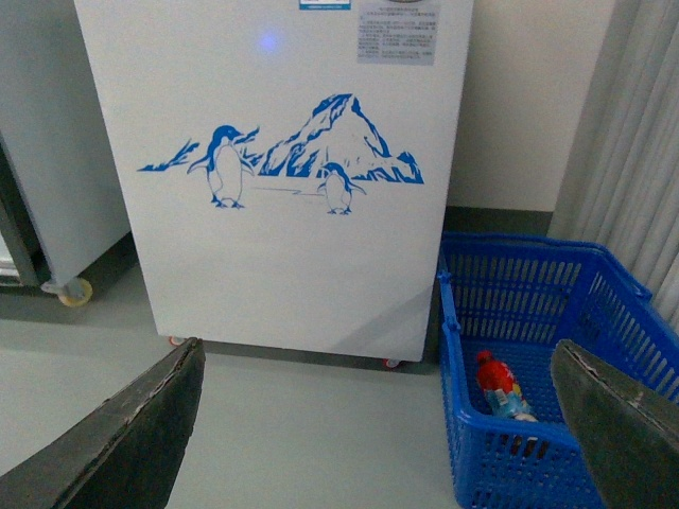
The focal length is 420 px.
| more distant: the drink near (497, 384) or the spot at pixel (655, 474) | drink near (497, 384) |
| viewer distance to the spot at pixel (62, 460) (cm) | 6.4 |
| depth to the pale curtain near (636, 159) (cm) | 76.8 |
